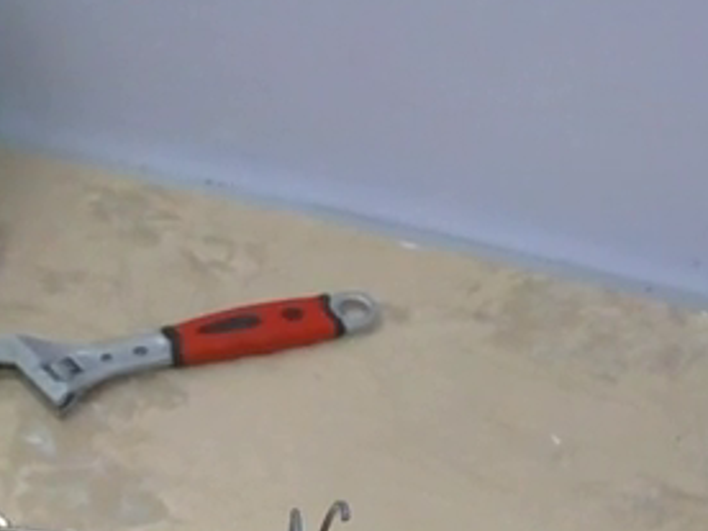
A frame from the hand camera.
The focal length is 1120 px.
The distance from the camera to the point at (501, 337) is 28.2 inches.
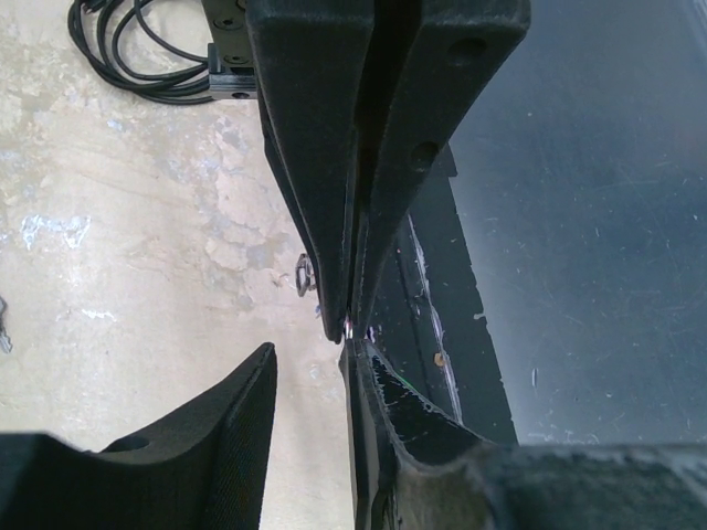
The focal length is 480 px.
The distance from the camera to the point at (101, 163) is 17.5 inches.
